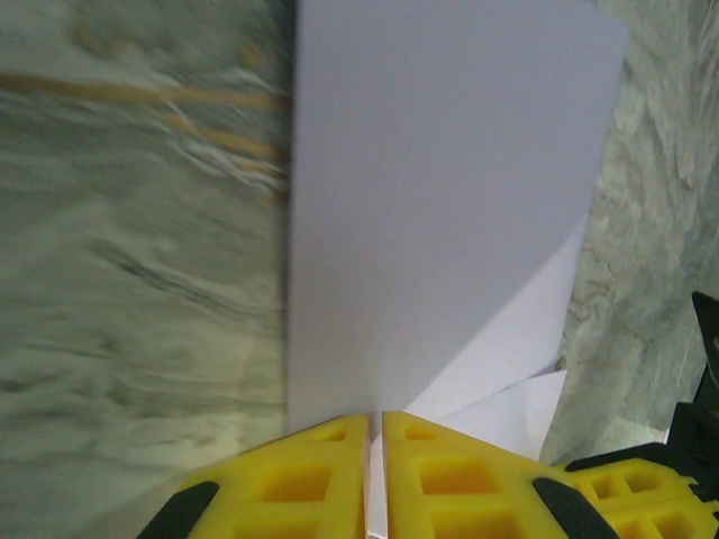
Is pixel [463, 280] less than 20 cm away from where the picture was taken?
Yes.

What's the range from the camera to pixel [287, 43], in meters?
0.064 m.

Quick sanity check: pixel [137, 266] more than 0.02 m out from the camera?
Yes.

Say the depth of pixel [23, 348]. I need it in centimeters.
5.2 cm.

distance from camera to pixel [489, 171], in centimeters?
10.2 cm.

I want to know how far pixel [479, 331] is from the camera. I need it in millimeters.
114 mm.

